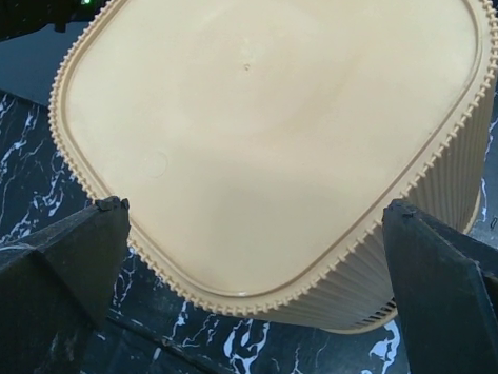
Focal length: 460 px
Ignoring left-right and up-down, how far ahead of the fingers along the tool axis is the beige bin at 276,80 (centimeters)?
8.7 centimeters
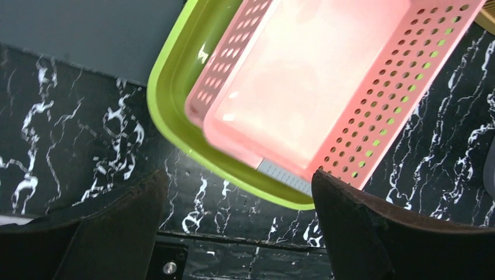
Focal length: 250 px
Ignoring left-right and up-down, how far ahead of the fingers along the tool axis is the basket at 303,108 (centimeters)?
15.8 centimeters
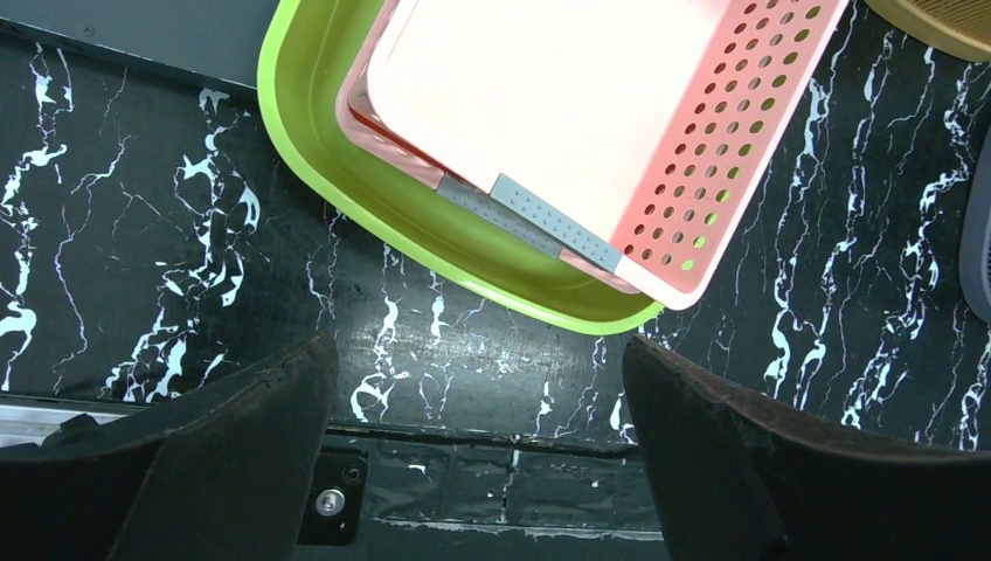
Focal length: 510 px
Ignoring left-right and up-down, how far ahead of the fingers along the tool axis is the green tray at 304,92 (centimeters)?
19.9 centimeters
